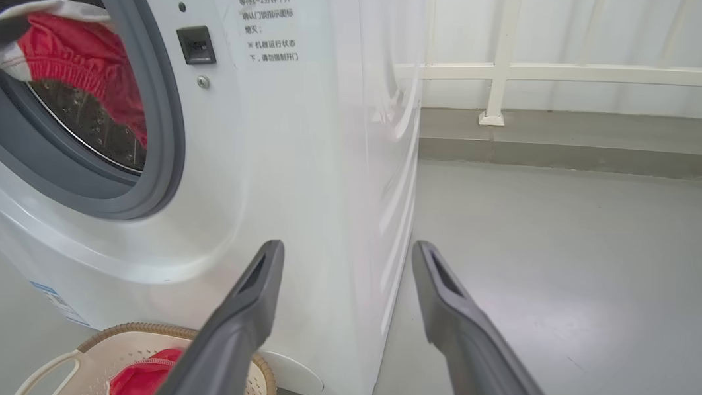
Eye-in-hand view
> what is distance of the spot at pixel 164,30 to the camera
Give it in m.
0.191 m
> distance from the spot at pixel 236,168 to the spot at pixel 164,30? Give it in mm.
99 mm
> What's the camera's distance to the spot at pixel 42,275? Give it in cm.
46.5 cm
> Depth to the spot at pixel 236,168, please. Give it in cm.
24.0 cm
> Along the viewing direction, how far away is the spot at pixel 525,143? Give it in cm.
90.6 cm
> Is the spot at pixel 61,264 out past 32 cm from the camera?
yes
